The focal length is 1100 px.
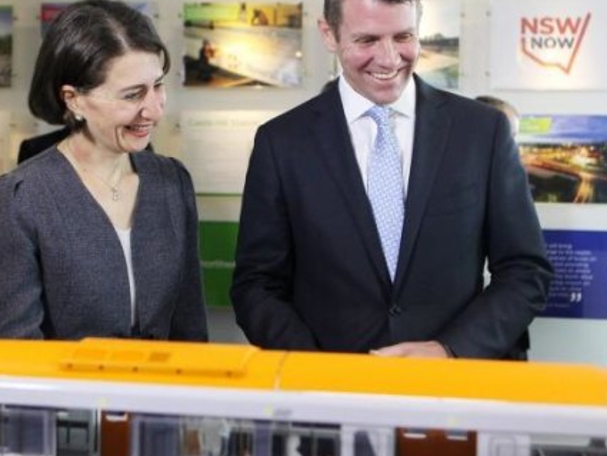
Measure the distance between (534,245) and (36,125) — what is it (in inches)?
150

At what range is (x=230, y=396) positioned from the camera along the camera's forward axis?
1281 mm

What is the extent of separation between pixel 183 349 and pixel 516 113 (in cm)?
406

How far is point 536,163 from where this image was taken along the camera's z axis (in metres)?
5.25

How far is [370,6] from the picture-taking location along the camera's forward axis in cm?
207

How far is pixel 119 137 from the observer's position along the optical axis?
6.64ft

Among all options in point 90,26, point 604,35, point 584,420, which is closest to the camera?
point 584,420

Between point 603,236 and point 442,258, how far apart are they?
10.9ft

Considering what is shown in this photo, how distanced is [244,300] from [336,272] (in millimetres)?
193

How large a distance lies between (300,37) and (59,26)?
3.38 metres

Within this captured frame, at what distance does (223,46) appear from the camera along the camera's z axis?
211 inches

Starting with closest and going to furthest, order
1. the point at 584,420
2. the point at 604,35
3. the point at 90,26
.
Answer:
1. the point at 584,420
2. the point at 90,26
3. the point at 604,35

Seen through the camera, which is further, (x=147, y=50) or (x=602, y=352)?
(x=602, y=352)

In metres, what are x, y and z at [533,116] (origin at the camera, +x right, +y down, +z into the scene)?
(1.08, -0.53, 5.25)

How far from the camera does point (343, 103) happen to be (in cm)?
225

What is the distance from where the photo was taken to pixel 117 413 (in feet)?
4.39

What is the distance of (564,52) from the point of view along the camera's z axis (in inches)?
207

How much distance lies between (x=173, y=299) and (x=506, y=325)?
0.63 metres

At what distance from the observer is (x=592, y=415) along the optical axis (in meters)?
1.24

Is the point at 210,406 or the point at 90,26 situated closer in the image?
the point at 210,406

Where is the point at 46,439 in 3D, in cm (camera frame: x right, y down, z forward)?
(-31, 25, 132)

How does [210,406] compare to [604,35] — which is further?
[604,35]

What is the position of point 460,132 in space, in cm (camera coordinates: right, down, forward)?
(31, -19, 219)
